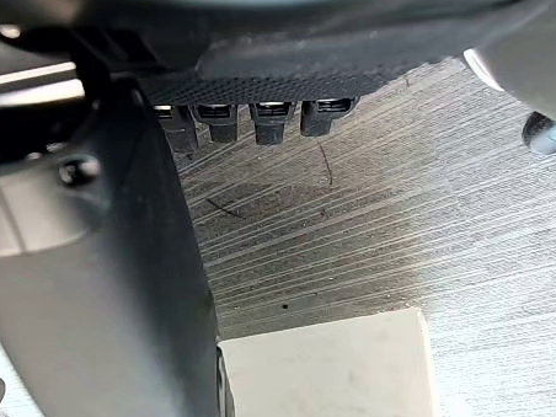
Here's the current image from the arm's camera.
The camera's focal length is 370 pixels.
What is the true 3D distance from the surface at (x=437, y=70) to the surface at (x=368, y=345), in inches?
~20.6 inches
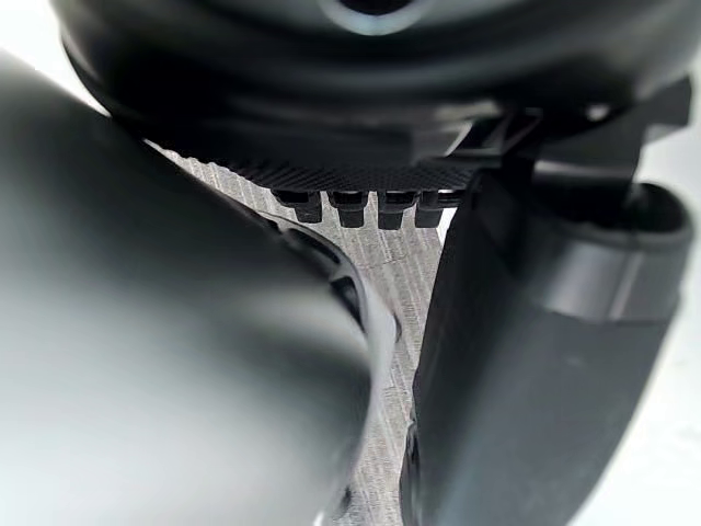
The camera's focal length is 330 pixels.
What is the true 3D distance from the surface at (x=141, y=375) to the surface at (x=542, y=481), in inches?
~2.6 inches
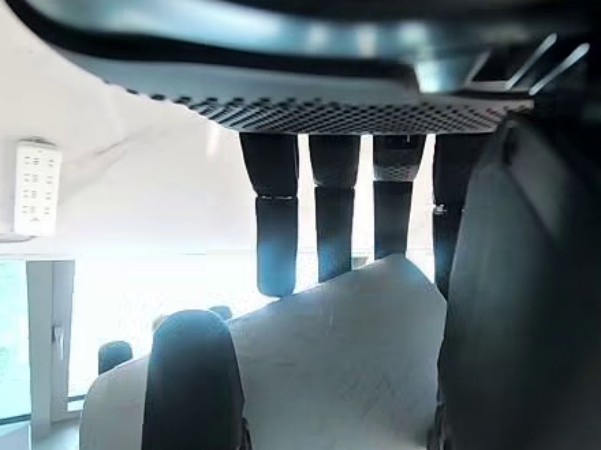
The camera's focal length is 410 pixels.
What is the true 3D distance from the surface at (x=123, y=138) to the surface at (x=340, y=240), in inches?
~34.2 inches
